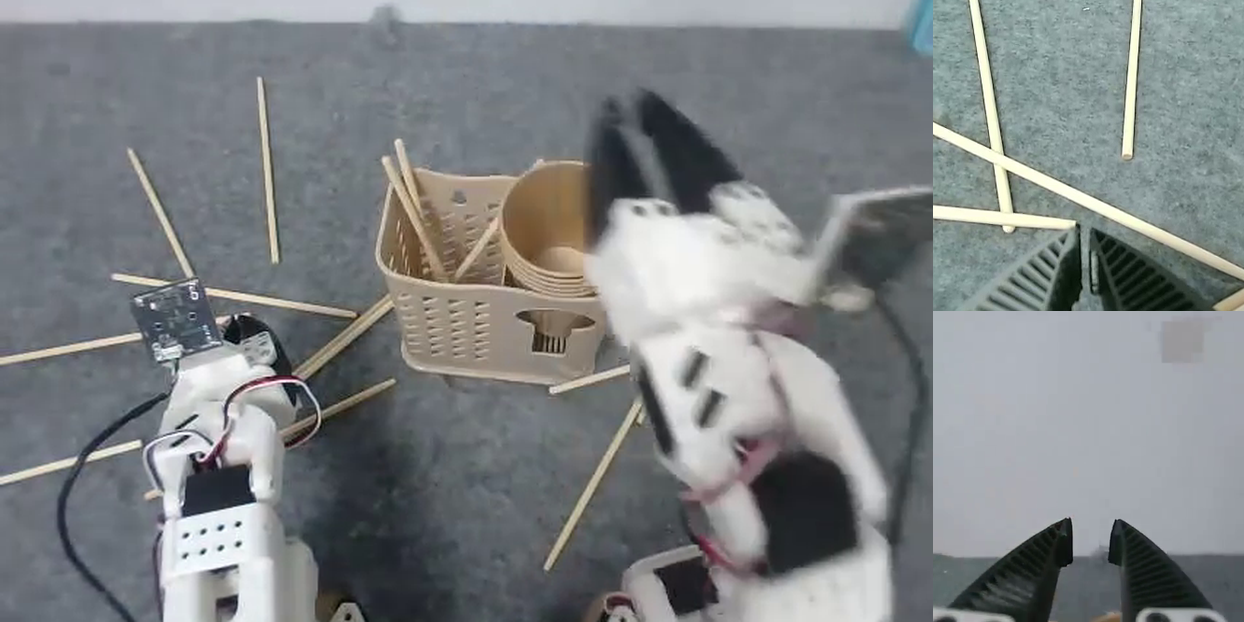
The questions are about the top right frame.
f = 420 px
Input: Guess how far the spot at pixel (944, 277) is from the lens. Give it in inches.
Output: About 7.0 inches from the camera.
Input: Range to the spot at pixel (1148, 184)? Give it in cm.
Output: The depth is 21.0 centimetres.
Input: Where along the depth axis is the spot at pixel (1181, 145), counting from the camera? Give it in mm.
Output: Estimated at 225 millimetres.
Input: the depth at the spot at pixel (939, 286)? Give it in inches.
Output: 7.0 inches.
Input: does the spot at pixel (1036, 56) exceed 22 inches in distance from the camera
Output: Nope
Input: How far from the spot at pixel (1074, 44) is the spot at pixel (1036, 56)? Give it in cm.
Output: 2.5 centimetres or so.
